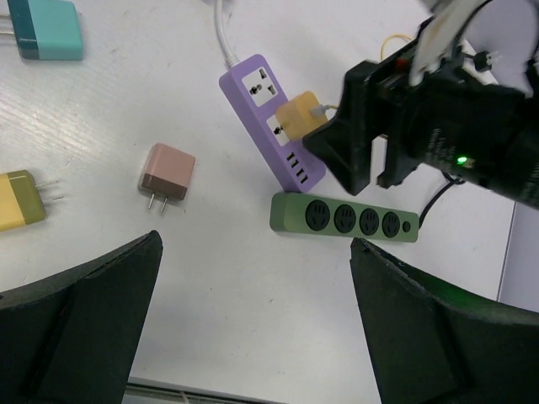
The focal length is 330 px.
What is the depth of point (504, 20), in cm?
57.6
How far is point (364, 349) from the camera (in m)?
0.474
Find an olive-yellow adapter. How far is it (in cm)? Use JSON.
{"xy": [17, 200], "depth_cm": 24.4}
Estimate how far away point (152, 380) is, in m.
0.321
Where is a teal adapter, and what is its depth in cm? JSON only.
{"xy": [46, 29], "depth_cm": 25.5}
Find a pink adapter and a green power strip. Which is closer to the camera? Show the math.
Pink adapter: at (167, 172), depth ≈ 30.3 cm
Green power strip: at (345, 219), depth ≈ 41.6 cm
Depths: 30.3 < 41.6
Closer to the camera: pink adapter
